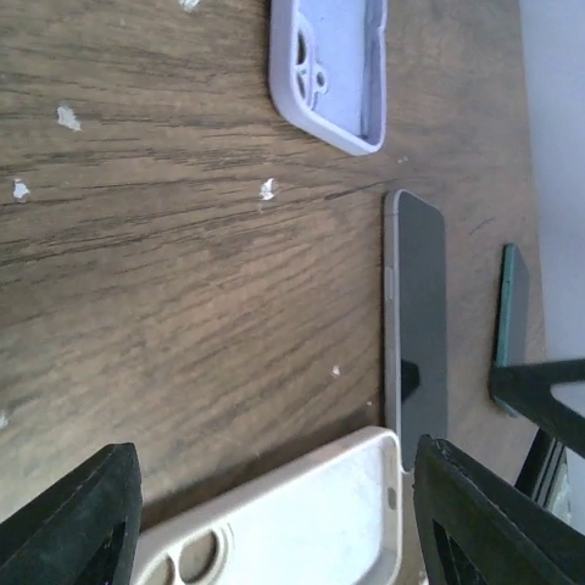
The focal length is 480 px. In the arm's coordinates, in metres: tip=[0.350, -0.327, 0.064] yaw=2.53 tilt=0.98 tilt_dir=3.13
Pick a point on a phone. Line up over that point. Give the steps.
Phone: pixel (413, 226)
Spot straight below the gripper: (120, 432)
Gap right in the picture ~ 0.171 m
Gap up in the picture ~ 0.081 m
Picture right, in the arm's axes = (cos(yaw), sin(yaw)) = (cos(2.53), sin(2.53)) = (-0.819, 0.574)
Picture up, in the arm's axes = (-sin(yaw), cos(yaw)) = (-0.574, -0.819)
Move = gap right * picture right + gap up * picture up = 0.171 * (-0.819, 0.574) + 0.081 * (-0.574, -0.819) = (-0.187, 0.032) m
New position = tip + move = (0.350, -0.327) + (-0.187, 0.032) = (0.163, -0.295) m
Distance to move = sqrt((-0.187)**2 + 0.032**2) = 0.190 m
Lined up to begin with (within 0.02 m)? 0.190 >= 0.02, so no
